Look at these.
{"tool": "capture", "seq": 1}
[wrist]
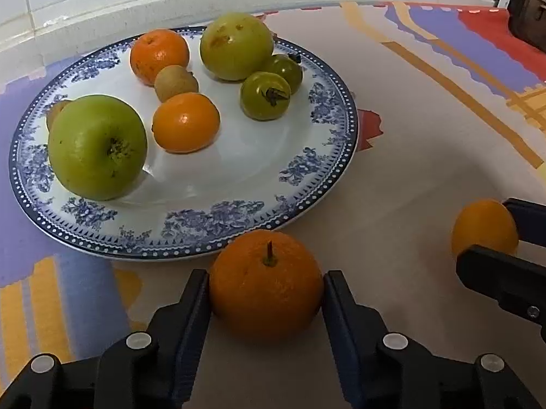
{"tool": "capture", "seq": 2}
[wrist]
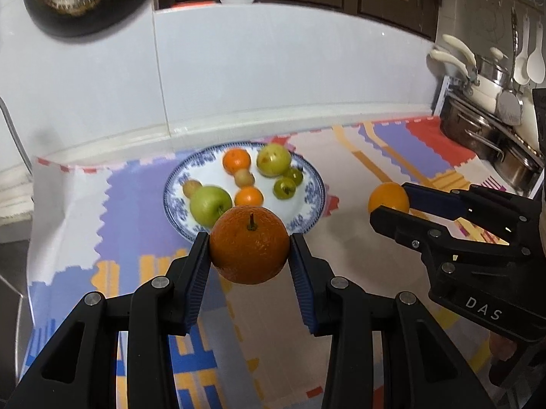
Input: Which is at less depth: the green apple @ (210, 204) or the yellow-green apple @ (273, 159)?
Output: the green apple
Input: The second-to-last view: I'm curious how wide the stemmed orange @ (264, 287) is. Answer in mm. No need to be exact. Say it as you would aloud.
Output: thirty-seven millimetres
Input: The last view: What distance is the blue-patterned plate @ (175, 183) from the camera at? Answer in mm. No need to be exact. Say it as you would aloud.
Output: three hundred twenty-four millimetres
